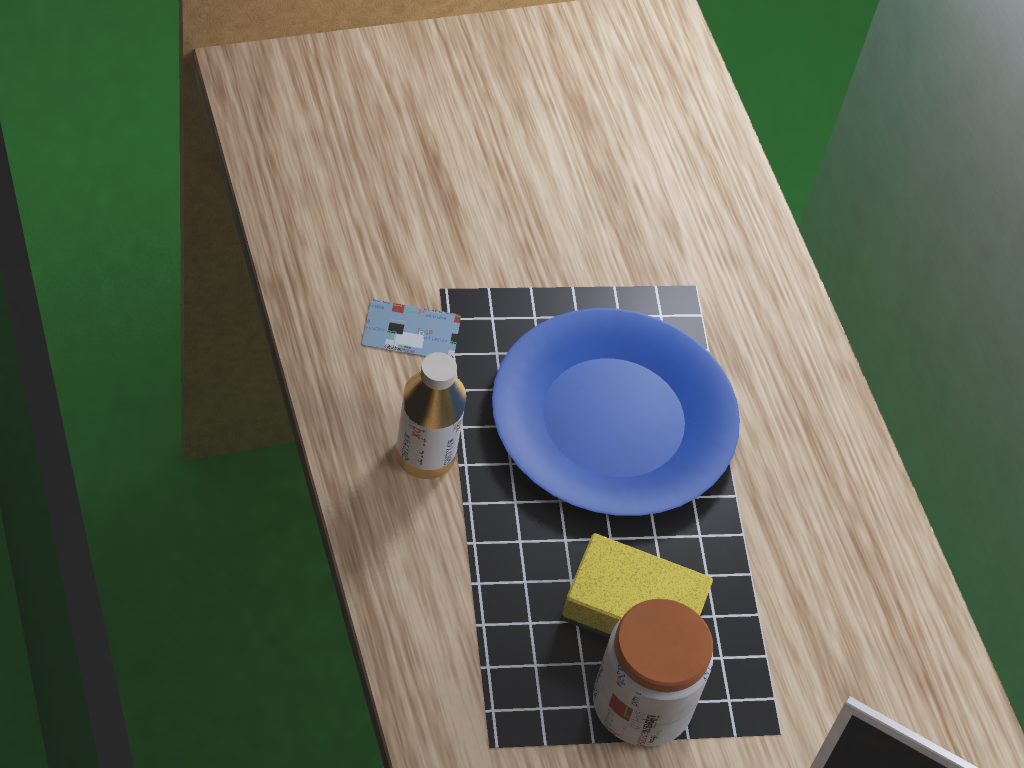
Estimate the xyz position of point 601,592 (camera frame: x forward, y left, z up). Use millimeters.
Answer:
(1880, -76, -177)

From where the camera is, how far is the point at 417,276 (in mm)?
2100

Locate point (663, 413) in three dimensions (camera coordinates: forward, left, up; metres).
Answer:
(2.037, -0.140, -0.027)

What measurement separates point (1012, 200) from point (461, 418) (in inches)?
27.76

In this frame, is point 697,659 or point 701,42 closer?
point 697,659

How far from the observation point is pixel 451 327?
6.785 ft

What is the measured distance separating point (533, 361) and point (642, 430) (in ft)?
0.393

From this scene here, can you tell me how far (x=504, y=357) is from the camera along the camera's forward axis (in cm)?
203.5

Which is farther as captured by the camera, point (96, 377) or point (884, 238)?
point (96, 377)

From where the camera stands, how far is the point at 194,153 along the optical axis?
7.753 feet

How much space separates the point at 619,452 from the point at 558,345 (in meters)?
0.123

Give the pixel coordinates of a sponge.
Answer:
[626, 585]

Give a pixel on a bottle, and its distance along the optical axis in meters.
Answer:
(431, 418), 1.893 meters

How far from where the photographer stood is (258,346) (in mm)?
2690

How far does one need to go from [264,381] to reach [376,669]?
37.42 inches

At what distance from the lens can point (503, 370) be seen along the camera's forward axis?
2027 millimetres

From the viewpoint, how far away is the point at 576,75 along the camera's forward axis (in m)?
2.272

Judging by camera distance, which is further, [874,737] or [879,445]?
[879,445]

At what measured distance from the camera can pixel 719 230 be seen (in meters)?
2.176
